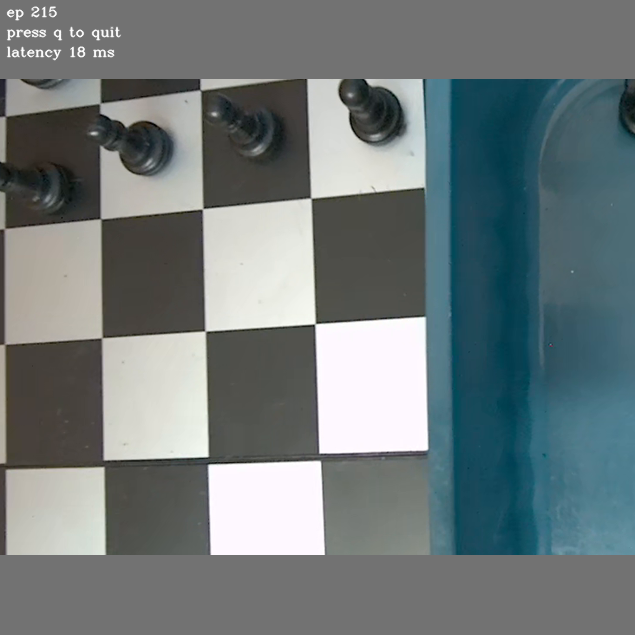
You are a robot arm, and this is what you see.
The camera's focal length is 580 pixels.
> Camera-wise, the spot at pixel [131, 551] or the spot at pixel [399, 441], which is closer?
The nearer one is the spot at pixel [399, 441].
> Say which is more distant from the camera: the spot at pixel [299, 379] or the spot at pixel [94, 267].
It's the spot at pixel [94, 267].
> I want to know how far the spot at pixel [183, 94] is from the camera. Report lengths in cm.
It's 20.2 centimeters away.
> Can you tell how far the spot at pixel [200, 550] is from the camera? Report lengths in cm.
That's 19.5 centimeters.
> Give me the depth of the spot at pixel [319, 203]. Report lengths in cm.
I'd estimate 18.1 centimeters.
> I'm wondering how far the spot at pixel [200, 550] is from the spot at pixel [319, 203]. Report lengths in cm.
Best guess: 10.3 centimeters.
